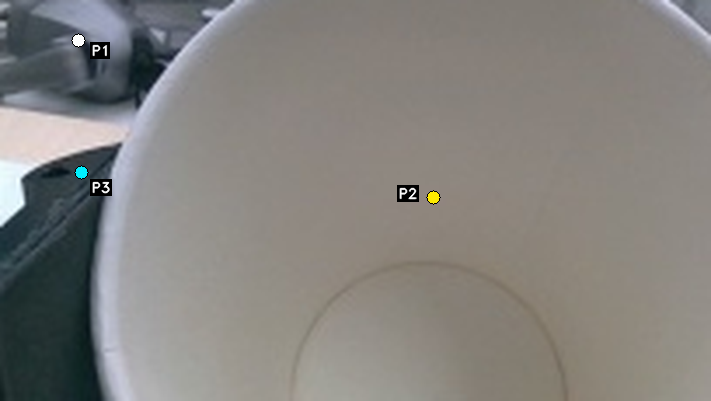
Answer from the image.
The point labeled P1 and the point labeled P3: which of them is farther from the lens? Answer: The point labeled P1.
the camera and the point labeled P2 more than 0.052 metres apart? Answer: Yes.
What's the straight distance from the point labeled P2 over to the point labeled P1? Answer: 1.975 metres.
